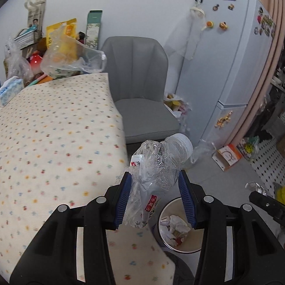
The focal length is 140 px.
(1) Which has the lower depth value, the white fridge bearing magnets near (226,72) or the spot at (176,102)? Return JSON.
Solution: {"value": "white fridge bearing magnets near (226,72)"}
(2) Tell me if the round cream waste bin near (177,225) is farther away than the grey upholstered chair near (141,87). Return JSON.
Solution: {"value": false}
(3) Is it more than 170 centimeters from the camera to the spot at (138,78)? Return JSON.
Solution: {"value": false}
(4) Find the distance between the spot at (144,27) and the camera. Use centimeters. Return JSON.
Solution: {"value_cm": 71.5}
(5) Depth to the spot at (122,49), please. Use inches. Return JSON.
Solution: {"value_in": 29.0}
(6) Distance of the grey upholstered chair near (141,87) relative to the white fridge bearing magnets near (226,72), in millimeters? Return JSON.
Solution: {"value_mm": 608}
